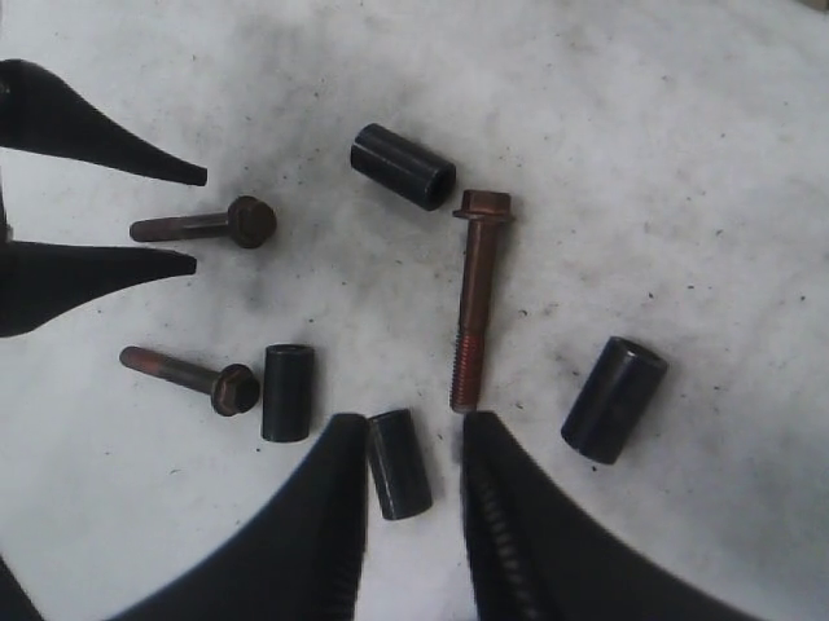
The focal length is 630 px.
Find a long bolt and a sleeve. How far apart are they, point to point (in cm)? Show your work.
Long bolt: pixel (478, 298), depth ~ 20.2 cm
Sleeve: pixel (399, 463), depth ~ 21.1 cm
Offset across the image ~ 6.1 cm
Depth offset = 21.1 - 20.2 = 0.9 cm
Straight-line distance = sqrt(offset across the image**2 + depth offset**2) = sqrt(6.1**2 + 0.9**2) = 6.2 cm
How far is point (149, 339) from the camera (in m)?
0.28
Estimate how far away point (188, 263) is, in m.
0.24
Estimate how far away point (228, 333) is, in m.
0.26
